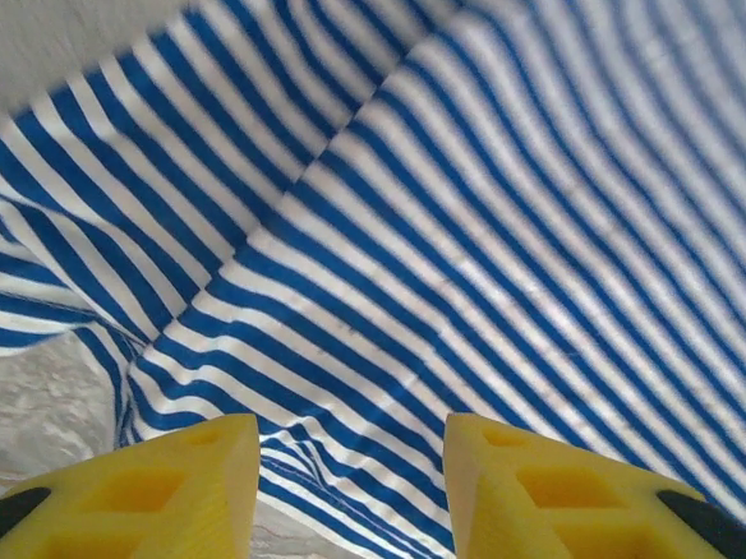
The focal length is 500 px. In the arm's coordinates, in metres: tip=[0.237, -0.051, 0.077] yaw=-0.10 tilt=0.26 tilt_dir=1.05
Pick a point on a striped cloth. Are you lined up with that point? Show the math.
Striped cloth: pixel (397, 188)
Going straight down, the gripper lands at: (329, 331)
Gap right in the picture: about 0.020 m
Gap up in the picture: about 0.042 m
Picture right, in the arm's axes = (cos(yaw), sin(yaw)) = (cos(-0.10), sin(-0.10)) = (0.995, -0.100)
Picture up, in the arm's axes = (-sin(yaw), cos(yaw)) = (0.100, 0.995)
Move = gap right * picture right + gap up * picture up = 0.020 * (0.995, -0.100) + 0.042 * (0.100, 0.995) = (0.024, 0.040) m
Goal = tip + move = (0.237, -0.051) + (0.024, 0.040) = (0.261, -0.011) m
Distance to move = sqrt(0.024^2 + 0.040^2) = 0.047 m
Lined up (within 0.02 m)? 0.047 >= 0.02, so no
